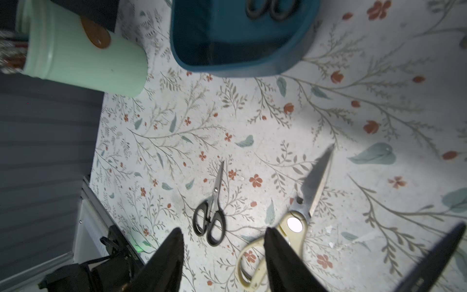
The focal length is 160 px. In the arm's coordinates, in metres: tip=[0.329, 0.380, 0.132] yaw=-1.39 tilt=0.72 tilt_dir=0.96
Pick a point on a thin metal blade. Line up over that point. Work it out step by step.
Thin metal blade: pixel (313, 184)
Spot straight below the gripper: (280, 191)
Error right in the picture ≈ 0.037 m
Error up in the picture ≈ 0.013 m
Picture right, in the arm's axes = (cos(yaw), sin(yaw)) = (cos(-1.39), sin(-1.39)) = (0.180, -0.984)
Picture up, in the arm's axes = (-sin(yaw), cos(yaw)) = (0.984, 0.180)
Move = error right * picture right + error up * picture up = 0.037 * (0.180, -0.984) + 0.013 * (0.984, 0.180) = (0.019, -0.034) m
Target = tip + move = (0.329, 0.380) + (0.019, -0.034) = (0.348, 0.346) m
Distance to move = sqrt(0.019^2 + (-0.034)^2) = 0.039 m
Lined up already (within 0.02 m)? 0.039 >= 0.02, so no
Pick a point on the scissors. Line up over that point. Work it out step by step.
Scissors: pixel (292, 227)
Spot straight below the gripper: (280, 191)
Error right in the picture ≈ 0.016 m
Error up in the picture ≈ -0.033 m
Picture right, in the arm's axes = (cos(yaw), sin(yaw)) = (cos(-1.39), sin(-1.39)) = (0.180, -0.984)
Picture up, in the arm's axes = (-sin(yaw), cos(yaw)) = (0.984, 0.180)
Move = error right * picture right + error up * picture up = 0.016 * (0.180, -0.984) + (-0.033) * (0.984, 0.180) = (-0.030, -0.022) m
Target = tip + move = (0.329, 0.380) + (-0.030, -0.022) = (0.299, 0.358) m
Distance to move = sqrt((-0.030)^2 + (-0.022)^2) = 0.037 m
Lined up already (within 0.02 m)? 0.037 >= 0.02, so no
